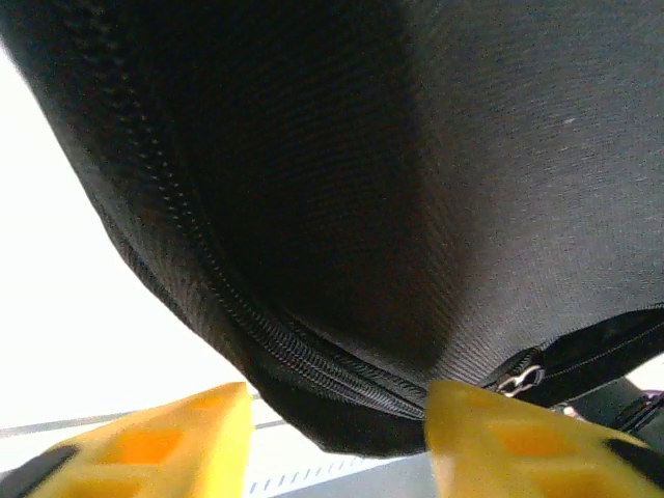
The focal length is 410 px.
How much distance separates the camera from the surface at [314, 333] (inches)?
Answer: Its depth is about 3.6 in.
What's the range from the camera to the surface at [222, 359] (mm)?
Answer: Roughly 214 mm from the viewpoint.
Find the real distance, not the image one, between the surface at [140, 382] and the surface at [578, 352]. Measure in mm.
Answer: 194 mm or so.
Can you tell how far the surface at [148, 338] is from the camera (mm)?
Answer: 186 mm from the camera.
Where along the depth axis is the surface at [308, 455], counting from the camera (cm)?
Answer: About 30.8 cm.
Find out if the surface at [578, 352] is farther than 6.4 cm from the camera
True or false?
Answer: true
